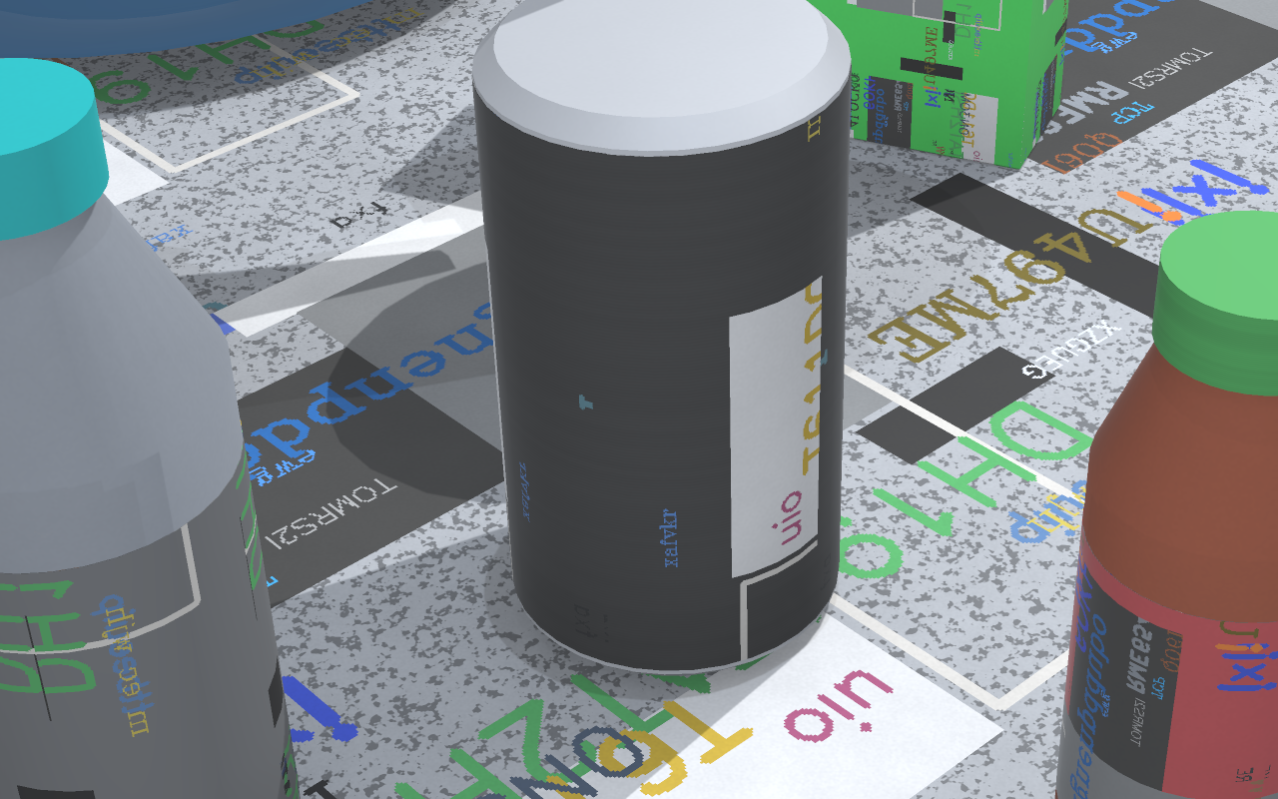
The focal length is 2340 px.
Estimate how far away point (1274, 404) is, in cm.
33.7
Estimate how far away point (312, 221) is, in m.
0.596
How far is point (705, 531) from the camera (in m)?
0.427
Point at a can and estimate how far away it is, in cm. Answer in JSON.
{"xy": [668, 320], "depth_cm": 39.9}
